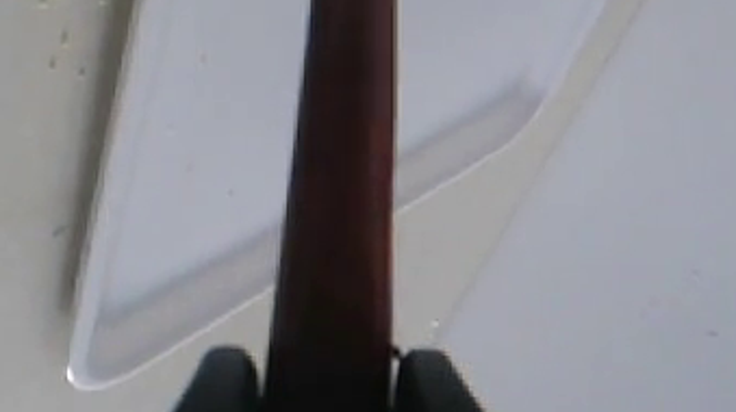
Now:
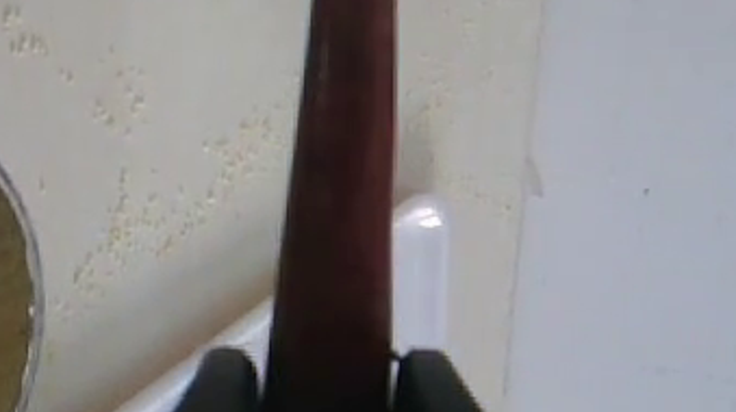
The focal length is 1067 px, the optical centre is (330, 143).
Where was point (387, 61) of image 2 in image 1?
moved
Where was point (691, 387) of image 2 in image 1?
out of view
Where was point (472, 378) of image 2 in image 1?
[599, 26]
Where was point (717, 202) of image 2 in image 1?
out of view
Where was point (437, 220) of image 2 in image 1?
out of view
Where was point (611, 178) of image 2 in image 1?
out of view
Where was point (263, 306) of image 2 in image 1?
out of view
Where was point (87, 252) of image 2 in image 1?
out of view
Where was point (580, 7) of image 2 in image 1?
out of view
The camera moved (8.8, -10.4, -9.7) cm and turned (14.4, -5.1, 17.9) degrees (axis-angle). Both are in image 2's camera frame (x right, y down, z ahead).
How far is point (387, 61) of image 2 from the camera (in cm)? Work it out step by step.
Same point in image 1: it moved, so can't triangulate
Depth ≈ 11.4 cm
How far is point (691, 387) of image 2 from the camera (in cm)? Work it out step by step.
Same point in image 1: out of view, so can't triangulate
Depth ≈ 54.9 cm
